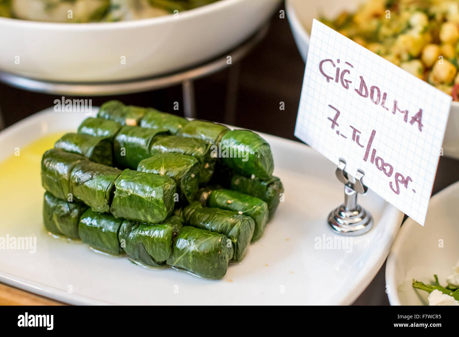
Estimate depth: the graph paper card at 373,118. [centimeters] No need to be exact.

39 cm

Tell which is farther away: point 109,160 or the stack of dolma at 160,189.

point 109,160

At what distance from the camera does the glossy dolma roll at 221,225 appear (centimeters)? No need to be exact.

41 cm

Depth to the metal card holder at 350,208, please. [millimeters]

444 mm

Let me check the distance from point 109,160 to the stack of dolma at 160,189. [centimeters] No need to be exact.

7 cm

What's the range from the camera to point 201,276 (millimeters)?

408 mm

